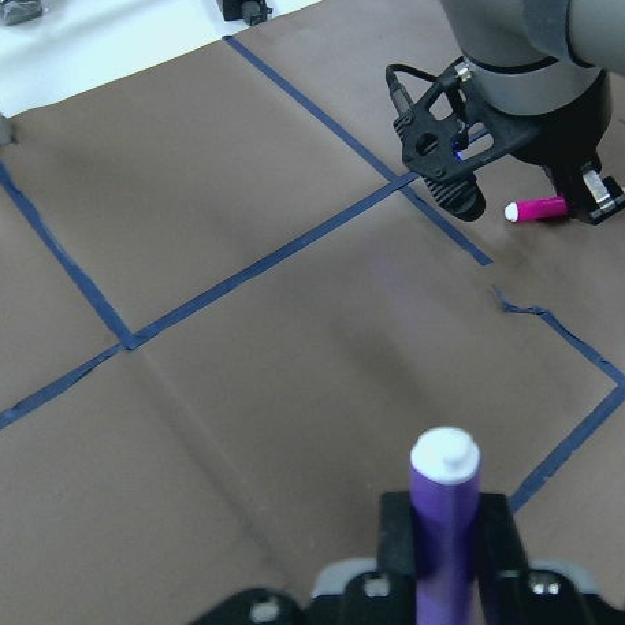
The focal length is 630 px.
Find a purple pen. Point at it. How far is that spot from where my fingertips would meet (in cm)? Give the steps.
Where the fingertips would meet: at (448, 526), depth ≈ 16.0 cm
Purple pen: at (446, 460), depth ≈ 13.5 cm
Ahead = object depth - fingertip depth = 13.5 - 16.0 = -2.5 cm
Right of the fingertips ≈ -0.2 cm
Down from the fingertips ≈ -2.4 cm
Straight-line distance = √(ahead² + right² + down²) = √((-2.5)² + (-0.2)² + (-2.4)²) = 3.5 cm
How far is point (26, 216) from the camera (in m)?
0.46
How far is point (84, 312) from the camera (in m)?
0.42
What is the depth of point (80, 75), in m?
0.63
